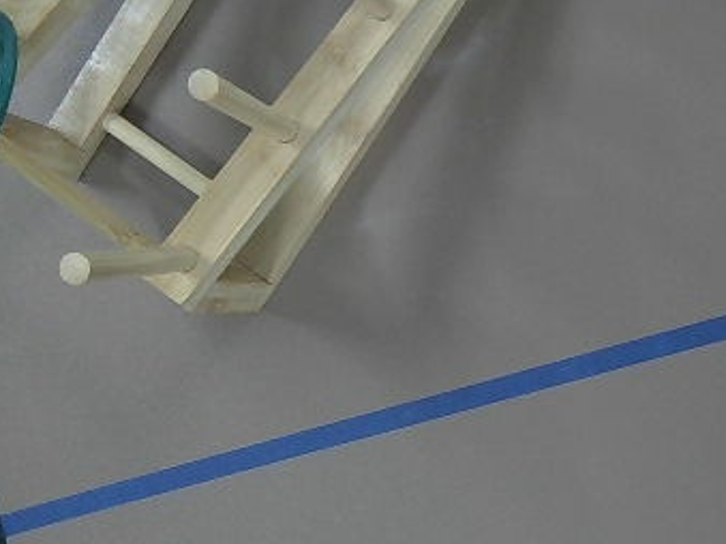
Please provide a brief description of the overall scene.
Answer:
A light wooden structure with round protruding dowels occupies the upper left of a plain grey surface. A straight strip of blue tape runs diagonally across the lower part of the view. A small portion of a teal object is visible at the left edge.
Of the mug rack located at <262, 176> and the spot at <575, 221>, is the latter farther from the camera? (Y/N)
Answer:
Y
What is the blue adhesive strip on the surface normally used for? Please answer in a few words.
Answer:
Marking or masking areas
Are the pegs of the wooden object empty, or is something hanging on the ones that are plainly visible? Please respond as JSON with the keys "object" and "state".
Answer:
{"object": "visible pegs", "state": "empty"}
